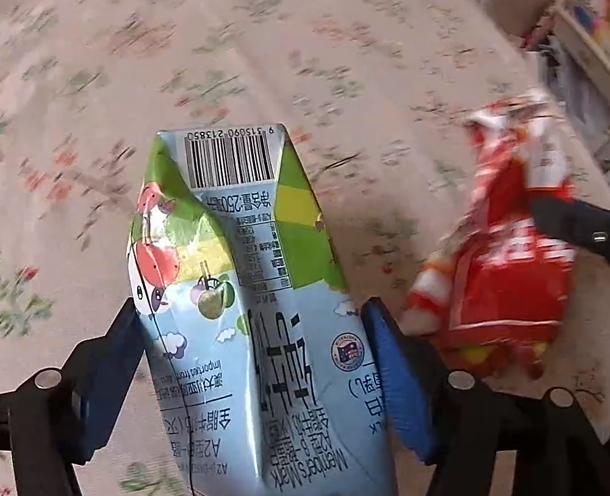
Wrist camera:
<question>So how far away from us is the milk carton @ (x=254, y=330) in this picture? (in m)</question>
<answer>0.084 m</answer>
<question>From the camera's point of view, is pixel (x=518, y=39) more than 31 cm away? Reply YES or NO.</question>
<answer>YES</answer>
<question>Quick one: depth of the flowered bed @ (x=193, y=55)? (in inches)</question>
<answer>7.6 in</answer>
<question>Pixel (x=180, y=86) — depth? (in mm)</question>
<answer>179 mm</answer>
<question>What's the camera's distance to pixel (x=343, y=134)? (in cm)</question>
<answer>19.4 cm</answer>
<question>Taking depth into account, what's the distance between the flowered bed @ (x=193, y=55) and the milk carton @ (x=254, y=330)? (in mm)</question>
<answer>178 mm</answer>
